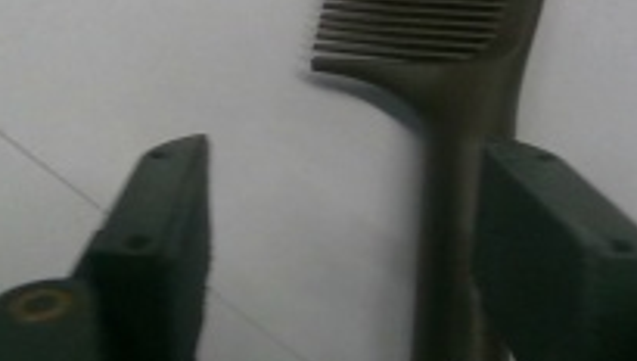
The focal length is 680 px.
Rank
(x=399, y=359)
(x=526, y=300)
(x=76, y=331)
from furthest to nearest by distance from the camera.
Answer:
(x=399, y=359), (x=526, y=300), (x=76, y=331)

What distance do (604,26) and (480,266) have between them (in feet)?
0.28

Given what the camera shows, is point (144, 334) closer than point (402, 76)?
Yes

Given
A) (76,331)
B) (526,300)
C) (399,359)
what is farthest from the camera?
(399,359)

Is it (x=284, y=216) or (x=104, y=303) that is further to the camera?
(x=284, y=216)

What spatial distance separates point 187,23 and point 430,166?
0.07 metres

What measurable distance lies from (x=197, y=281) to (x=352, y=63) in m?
0.08

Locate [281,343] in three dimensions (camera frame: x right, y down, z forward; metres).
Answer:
(-0.008, 0.034, 0.141)

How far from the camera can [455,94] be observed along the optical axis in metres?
0.15

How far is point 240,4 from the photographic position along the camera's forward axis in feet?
0.52

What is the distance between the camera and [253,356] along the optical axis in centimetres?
14.1

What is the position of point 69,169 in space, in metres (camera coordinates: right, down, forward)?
(-0.056, -0.002, 0.148)

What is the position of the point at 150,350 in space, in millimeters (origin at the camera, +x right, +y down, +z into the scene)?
(-19, 19, 74)

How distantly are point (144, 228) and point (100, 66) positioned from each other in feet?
0.29

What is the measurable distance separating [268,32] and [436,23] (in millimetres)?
38

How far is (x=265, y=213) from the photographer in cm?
14.7

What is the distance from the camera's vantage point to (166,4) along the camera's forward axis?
0.16 m

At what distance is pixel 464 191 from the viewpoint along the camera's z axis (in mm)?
134

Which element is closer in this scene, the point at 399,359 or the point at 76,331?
the point at 76,331

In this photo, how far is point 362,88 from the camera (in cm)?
15.3

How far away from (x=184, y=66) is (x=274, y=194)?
1.44 inches

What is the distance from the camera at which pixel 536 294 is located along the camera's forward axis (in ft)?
0.28

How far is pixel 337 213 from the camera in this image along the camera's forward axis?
14.7 cm
